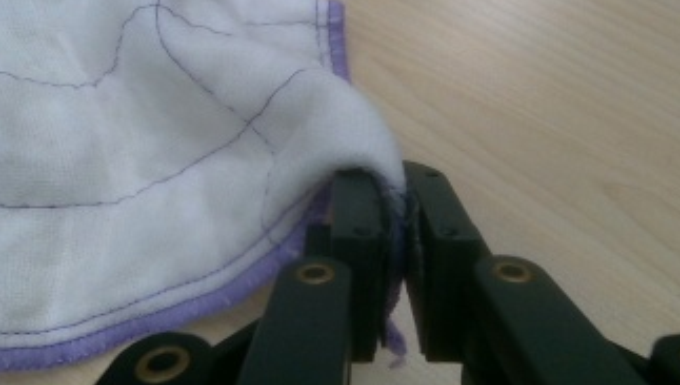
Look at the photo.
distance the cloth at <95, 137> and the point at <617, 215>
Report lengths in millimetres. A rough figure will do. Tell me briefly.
distance from the cloth at <95, 137> to the point at <617, 215> is roughly 190 millimetres

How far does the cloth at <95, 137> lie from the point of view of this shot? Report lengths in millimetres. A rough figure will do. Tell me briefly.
From the viewpoint of this photo, the cloth at <95, 137> is 162 millimetres away.

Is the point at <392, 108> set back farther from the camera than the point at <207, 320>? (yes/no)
yes

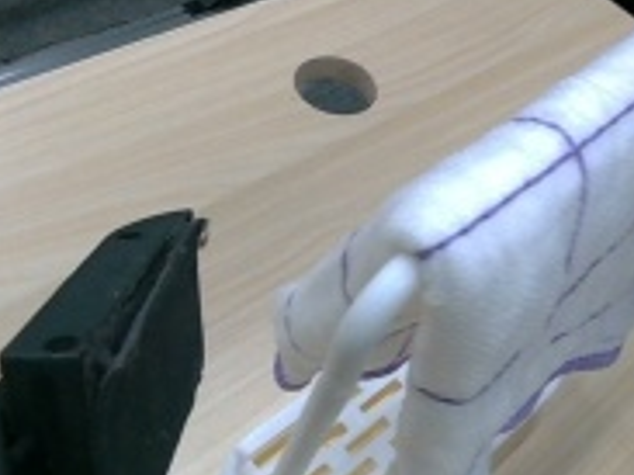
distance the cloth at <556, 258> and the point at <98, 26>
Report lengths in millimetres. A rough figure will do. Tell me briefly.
distance from the cloth at <556, 258> to the point at <98, 26> is roughly 1321 millimetres

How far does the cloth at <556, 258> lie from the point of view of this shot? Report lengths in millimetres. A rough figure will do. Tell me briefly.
From the viewpoint of this photo, the cloth at <556, 258> is 147 millimetres away.

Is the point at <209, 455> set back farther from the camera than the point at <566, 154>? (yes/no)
yes

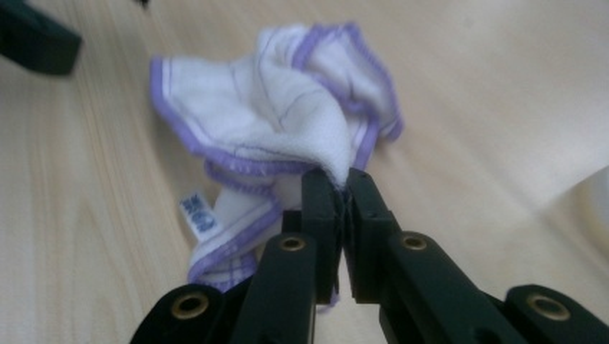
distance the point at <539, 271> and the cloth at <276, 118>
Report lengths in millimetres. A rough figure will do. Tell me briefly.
distance from the point at <539, 271> to the cloth at <276, 118> is roughly 157 millimetres

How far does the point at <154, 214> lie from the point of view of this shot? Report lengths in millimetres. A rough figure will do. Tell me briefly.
From the viewpoint of this photo, the point at <154, 214> is 156 millimetres away.

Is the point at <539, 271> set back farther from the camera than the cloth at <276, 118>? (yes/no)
yes

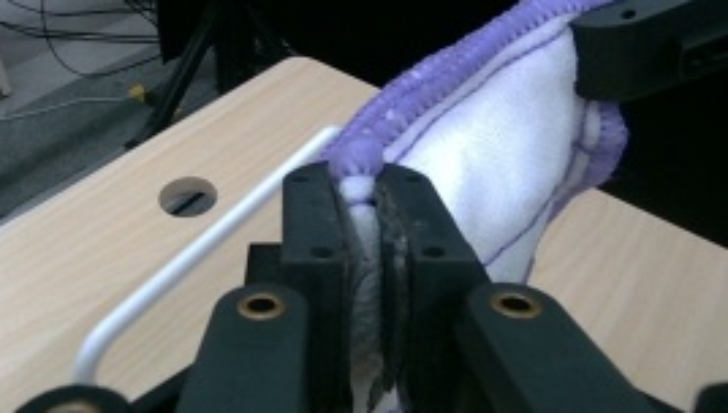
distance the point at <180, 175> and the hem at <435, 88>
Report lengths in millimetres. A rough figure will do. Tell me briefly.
distance from the point at <180, 175> to the hem at <435, 88> is roughly 423 millimetres

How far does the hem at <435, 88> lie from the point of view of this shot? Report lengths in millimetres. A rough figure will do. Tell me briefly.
From the viewpoint of this photo, the hem at <435, 88> is 125 millimetres away.

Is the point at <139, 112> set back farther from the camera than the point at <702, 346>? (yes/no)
yes

